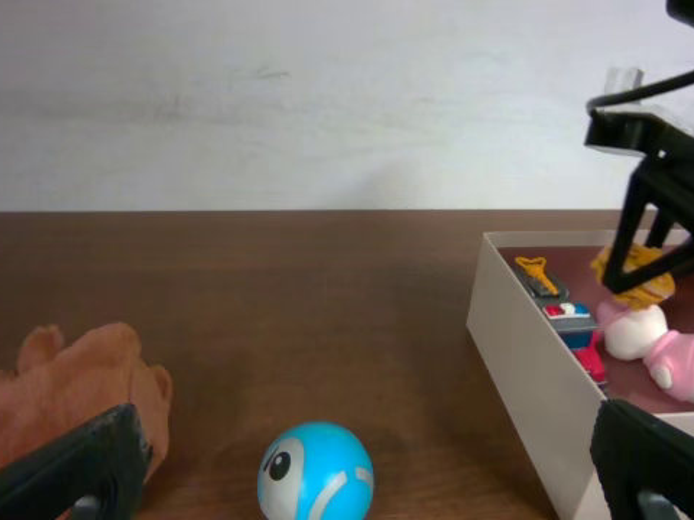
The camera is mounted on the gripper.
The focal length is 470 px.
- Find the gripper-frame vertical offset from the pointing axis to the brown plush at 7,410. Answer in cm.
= down 9.0
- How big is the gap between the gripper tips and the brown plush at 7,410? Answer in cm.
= 21.9
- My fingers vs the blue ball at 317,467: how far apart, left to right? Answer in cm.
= left 2.6
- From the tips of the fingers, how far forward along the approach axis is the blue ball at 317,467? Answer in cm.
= 8.4
